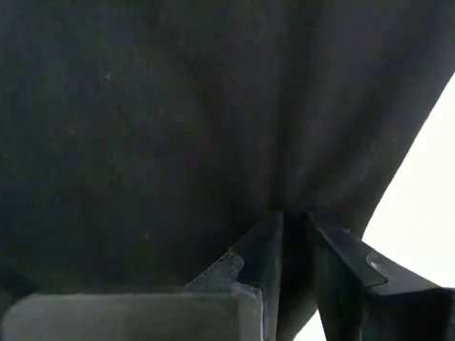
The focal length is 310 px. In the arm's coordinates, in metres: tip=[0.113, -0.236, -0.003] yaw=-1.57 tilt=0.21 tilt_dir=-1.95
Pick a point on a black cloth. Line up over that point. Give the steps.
Black cloth: pixel (283, 199)
Going straight down, the gripper lands at: (289, 224)
Gap right in the image: about -0.001 m
Gap up in the image: about 0.009 m
Image right, in the arm's axes = (cos(yaw), sin(yaw)) = (cos(-1.57), sin(-1.57)) = (0.001, -1.000)
Image up, in the arm's axes = (-sin(yaw), cos(yaw)) = (1.000, 0.001)
Move = gap right * image right + gap up * image up = -0.001 * (0.001, -1.000) + 0.009 * (1.000, 0.001) = (0.009, 0.001) m
New position = tip + move = (0.113, -0.236) + (0.009, 0.001) = (0.122, -0.235) m
Length of the move = sqrt(0.009^2 + 0.001^2) = 0.009 m
Lined up to begin with (within 0.02 m)? 0.009 < 0.02, so yes
